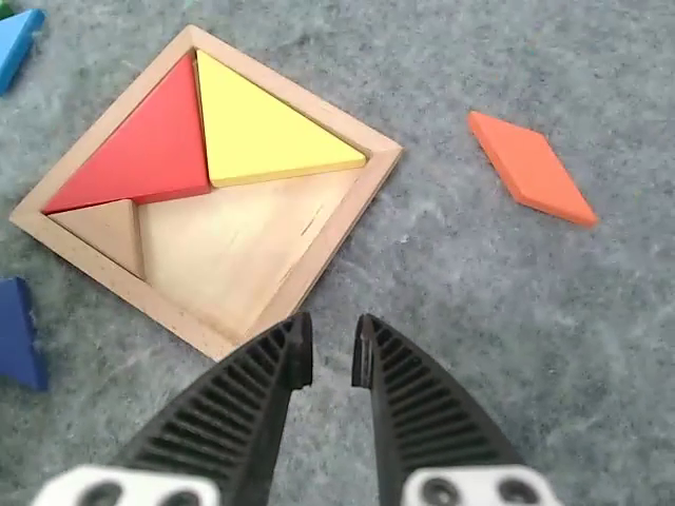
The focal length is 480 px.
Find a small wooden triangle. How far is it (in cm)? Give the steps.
Pixel: (111, 232)
Opposite edges: (95, 247), (127, 199)
Apparent size = √((127 − 95)² + (247 − 199)²) = 58 px
True size ≈ 2.4 cm
Depth = focal length × true size ÷ apparent size = 480 × 2.4 ÷ 58 = 19.9 cm
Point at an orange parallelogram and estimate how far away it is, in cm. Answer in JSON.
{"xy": [531, 168], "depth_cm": 22.0}
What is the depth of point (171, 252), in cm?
20.6
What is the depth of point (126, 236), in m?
0.201
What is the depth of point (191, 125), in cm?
21.6
